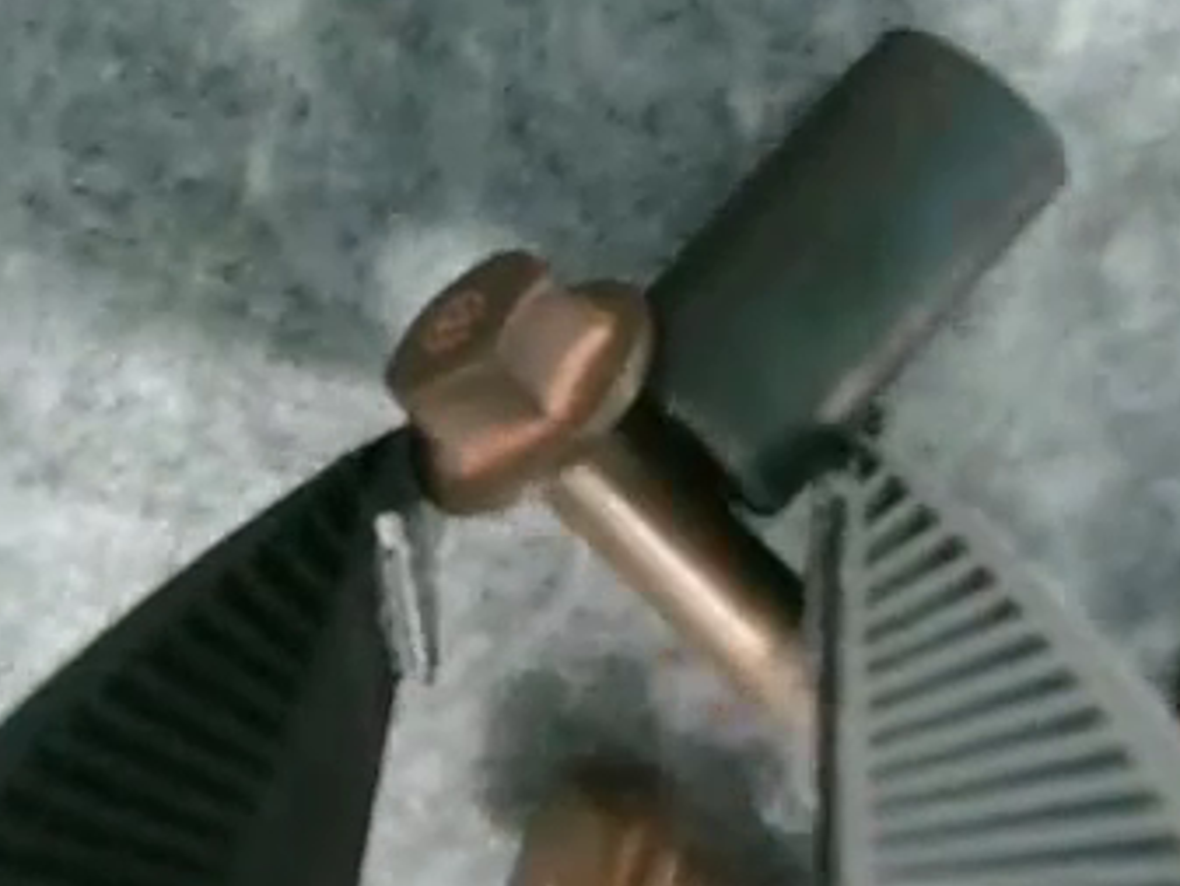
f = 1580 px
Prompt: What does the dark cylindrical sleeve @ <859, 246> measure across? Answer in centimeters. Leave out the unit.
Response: 1.8

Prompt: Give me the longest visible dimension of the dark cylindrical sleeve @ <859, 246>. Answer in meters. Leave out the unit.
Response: 0.034

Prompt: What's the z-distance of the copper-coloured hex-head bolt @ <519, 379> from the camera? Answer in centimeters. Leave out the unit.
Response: 10.1

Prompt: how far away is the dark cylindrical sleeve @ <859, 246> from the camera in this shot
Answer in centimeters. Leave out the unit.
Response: 11.5

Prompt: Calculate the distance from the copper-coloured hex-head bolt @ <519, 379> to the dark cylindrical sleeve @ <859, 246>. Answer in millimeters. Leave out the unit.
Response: 29

